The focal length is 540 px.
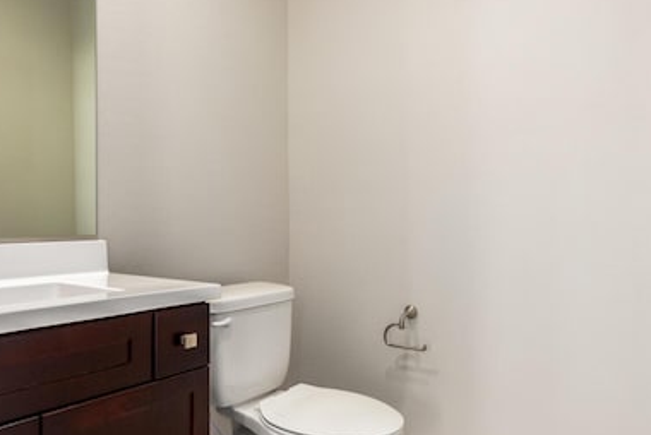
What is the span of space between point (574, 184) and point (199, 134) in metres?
1.25

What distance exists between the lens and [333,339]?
218 cm

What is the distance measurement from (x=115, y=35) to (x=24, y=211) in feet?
1.94

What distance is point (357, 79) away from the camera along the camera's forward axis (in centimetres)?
209

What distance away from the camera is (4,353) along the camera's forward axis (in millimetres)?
923

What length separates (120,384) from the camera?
1099 mm

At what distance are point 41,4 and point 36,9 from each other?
23mm

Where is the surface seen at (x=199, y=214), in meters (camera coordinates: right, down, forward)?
(-0.44, -0.01, 1.91)

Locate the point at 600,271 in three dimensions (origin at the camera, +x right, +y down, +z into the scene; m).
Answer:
(0.83, 0.16, 1.59)

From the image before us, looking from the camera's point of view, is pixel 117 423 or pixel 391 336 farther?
pixel 391 336

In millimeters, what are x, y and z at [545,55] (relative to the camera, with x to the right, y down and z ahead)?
(694, -510, 1672)

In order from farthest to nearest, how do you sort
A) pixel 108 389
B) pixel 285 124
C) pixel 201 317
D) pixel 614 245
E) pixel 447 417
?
pixel 285 124, pixel 447 417, pixel 614 245, pixel 201 317, pixel 108 389

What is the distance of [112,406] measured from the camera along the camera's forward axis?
42.6 inches

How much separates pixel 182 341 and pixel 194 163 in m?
0.82

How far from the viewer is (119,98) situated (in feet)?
5.48

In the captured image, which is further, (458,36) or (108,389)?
(458,36)

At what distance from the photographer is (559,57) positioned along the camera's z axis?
1.65 metres

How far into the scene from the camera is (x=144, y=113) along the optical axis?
1743mm

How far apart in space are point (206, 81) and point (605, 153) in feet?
4.40

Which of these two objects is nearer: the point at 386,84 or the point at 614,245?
the point at 614,245

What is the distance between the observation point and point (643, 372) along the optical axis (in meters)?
1.53

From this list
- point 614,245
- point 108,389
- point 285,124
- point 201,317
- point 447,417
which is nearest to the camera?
point 108,389

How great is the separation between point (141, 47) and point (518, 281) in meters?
1.43
